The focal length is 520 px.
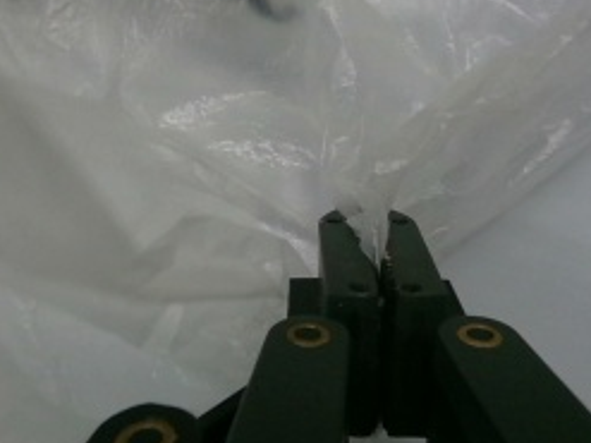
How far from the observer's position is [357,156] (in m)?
0.123

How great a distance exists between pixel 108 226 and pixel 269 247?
39mm

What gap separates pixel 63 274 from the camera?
12.3 cm

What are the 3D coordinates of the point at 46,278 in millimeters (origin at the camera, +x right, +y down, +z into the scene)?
(-58, 13, 123)

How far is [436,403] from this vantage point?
2.75 inches

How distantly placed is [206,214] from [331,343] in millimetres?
65

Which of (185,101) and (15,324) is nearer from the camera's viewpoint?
(15,324)

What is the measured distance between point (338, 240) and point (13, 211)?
88 millimetres

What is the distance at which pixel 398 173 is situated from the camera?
0.116m

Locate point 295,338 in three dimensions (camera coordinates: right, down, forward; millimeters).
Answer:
(0, 15, 69)

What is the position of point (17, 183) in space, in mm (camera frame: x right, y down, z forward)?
(-72, -10, 136)

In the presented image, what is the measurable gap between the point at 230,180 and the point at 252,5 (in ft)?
0.203

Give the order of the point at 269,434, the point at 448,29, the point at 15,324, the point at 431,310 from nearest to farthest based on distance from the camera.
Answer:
1. the point at 269,434
2. the point at 431,310
3. the point at 15,324
4. the point at 448,29

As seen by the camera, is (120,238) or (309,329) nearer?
(309,329)

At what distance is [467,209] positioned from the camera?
0.119m

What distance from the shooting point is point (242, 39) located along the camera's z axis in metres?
0.154

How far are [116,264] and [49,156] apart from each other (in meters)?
0.039

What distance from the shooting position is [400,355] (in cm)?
7.5

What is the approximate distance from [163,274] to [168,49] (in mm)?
74

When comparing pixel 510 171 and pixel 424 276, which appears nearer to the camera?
pixel 424 276

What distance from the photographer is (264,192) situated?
0.125m

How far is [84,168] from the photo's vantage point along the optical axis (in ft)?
0.435

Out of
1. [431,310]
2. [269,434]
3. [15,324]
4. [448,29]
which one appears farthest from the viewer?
[448,29]
